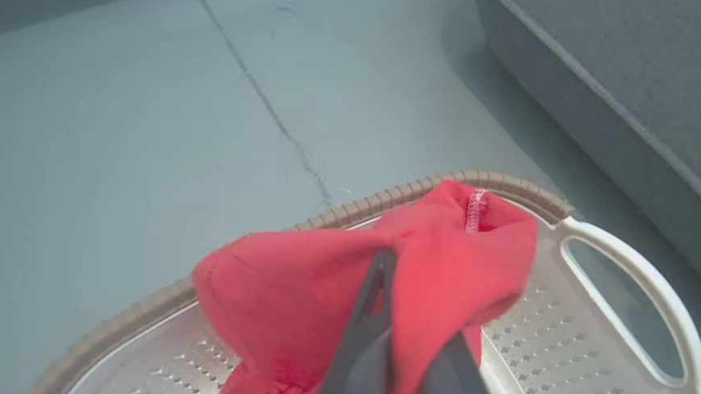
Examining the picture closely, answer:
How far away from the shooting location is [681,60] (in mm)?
246

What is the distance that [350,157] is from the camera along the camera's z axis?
17.25 inches

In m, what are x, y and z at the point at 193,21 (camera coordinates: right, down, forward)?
(-0.185, -0.209, 0.520)

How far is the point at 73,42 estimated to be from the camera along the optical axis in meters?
0.485

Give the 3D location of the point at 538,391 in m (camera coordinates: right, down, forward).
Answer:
(0.131, 0.137, 0.251)

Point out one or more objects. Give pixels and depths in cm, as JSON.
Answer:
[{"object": "seat", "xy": [698, 86], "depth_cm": 24.1}]

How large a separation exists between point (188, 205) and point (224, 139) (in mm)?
83

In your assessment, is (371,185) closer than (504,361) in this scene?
No

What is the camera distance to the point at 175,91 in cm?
46.2

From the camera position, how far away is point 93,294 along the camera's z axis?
1.130 ft

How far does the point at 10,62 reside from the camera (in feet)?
1.522

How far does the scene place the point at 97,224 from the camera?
0.377 metres

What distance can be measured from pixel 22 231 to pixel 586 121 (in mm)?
498

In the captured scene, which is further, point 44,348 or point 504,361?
point 44,348

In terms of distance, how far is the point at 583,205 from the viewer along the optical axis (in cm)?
42.2

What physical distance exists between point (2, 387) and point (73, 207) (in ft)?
0.504

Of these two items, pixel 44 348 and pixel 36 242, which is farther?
pixel 36 242

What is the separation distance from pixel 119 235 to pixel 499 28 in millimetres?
395
